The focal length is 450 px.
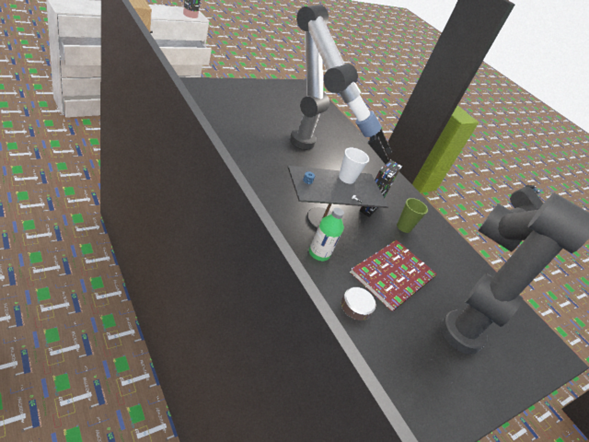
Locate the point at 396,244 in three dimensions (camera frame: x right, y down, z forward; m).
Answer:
(0.313, 0.072, 1.392)

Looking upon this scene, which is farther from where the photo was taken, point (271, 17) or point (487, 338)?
point (271, 17)

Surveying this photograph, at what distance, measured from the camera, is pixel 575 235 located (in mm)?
909

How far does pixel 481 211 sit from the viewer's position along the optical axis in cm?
307.7

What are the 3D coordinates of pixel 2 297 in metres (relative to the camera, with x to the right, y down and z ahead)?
(-1.080, 0.284, 1.670)

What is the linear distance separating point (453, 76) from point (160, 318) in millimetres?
1908

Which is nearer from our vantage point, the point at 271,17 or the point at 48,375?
the point at 48,375

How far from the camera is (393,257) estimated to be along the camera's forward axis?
1.34 metres

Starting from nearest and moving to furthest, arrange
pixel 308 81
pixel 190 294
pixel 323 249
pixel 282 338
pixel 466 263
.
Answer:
pixel 282 338, pixel 190 294, pixel 323 249, pixel 466 263, pixel 308 81

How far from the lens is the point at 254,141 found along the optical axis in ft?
5.31

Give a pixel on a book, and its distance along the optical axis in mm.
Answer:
(393, 274), 1288 mm

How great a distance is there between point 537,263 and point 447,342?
321 millimetres

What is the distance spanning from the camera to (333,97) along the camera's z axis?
3.74 m

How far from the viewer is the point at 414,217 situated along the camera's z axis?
55.94 inches

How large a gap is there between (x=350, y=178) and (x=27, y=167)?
1702 millimetres

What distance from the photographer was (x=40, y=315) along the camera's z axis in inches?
65.44

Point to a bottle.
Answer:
(327,236)

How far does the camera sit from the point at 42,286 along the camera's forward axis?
1749 mm

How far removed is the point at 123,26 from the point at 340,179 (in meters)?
0.77
